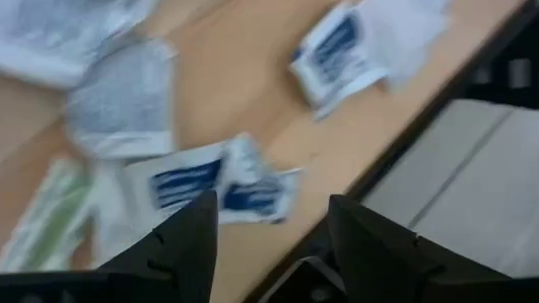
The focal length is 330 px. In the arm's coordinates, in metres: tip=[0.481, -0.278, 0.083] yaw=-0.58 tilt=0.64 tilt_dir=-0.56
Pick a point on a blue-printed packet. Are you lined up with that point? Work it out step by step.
Blue-printed packet: pixel (209, 179)
Where the gripper would land if lowered vertically: (209, 166)
Error right in the image: about -0.001 m
Error up in the image: about -0.006 m
Image right, in the arm's axes = (cos(yaw), sin(yaw)) = (cos(-0.58), sin(-0.58)) = (0.836, -0.548)
Image up, in the arm's axes = (-sin(yaw), cos(yaw)) = (0.548, 0.836)
Move = error right * image right + error up * image up = -0.001 * (0.836, -0.548) + (-0.006) * (0.548, 0.836) = (-0.004, -0.004) m
New position = tip + move = (0.481, -0.278) + (-0.004, -0.004) = (0.477, -0.282) m
Length of the move = sqrt((-0.004)^2 + (-0.004)^2) = 0.006 m
Lined up (within 0.02 m)? 0.006 < 0.02, so yes
